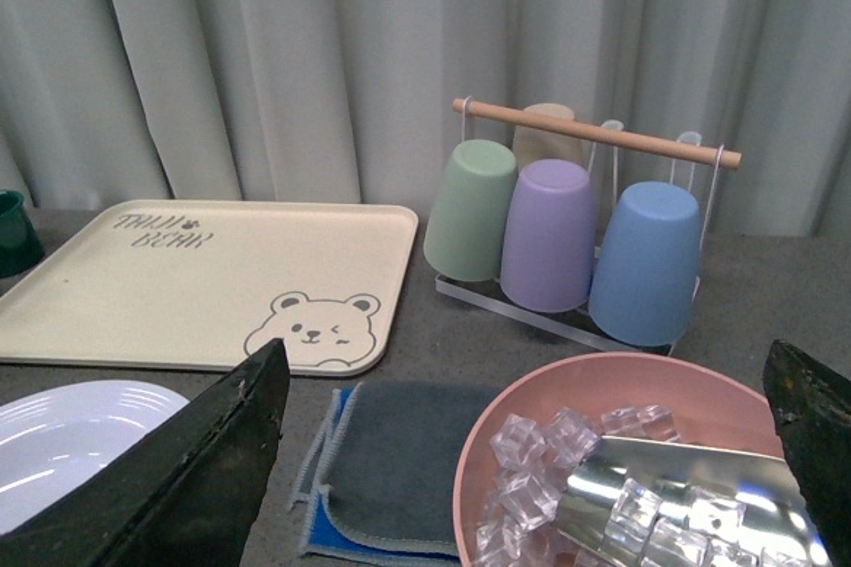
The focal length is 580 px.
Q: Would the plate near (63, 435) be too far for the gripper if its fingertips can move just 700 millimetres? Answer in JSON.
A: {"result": false}
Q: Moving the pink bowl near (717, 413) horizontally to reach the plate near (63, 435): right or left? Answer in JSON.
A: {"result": "left"}
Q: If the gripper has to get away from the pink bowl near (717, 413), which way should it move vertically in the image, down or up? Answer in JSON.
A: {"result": "up"}
